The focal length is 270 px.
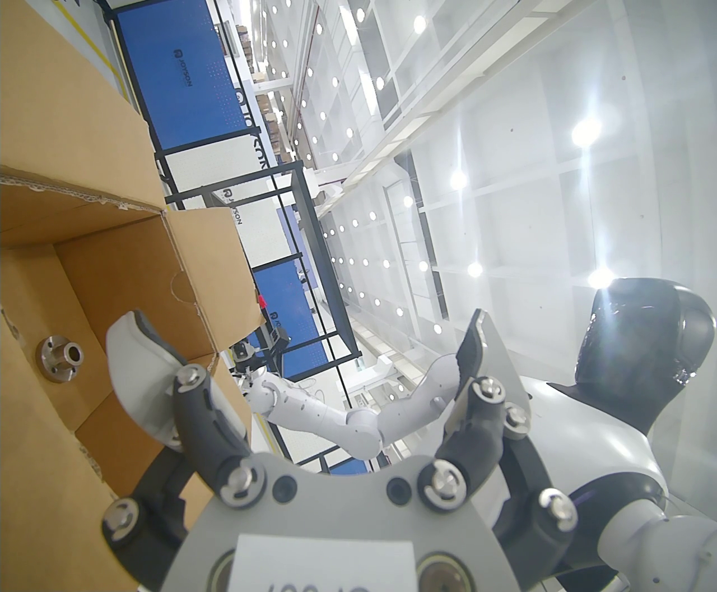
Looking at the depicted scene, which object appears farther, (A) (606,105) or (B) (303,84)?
(B) (303,84)

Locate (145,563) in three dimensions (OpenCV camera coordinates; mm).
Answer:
(-50, 67, 61)

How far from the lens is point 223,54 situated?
2467 millimetres

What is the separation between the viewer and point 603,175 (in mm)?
3101

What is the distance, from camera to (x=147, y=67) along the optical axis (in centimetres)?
236.1

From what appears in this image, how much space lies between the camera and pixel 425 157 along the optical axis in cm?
540.5

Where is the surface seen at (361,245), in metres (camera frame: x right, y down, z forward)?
(0.554, -1.656, 8.082)

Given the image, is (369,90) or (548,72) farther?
(369,90)

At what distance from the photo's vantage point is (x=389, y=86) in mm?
5334

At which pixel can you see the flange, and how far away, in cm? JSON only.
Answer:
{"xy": [59, 354], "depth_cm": 28.7}

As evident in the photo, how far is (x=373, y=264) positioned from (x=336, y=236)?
1.692 metres

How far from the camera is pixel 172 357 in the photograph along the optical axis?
90 mm

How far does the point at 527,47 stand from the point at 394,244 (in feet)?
13.826

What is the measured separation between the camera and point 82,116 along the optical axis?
18.7cm

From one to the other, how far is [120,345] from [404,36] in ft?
21.060

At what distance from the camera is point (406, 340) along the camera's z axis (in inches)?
295.75

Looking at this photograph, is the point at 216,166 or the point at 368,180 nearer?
the point at 216,166

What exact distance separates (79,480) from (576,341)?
17.228 feet
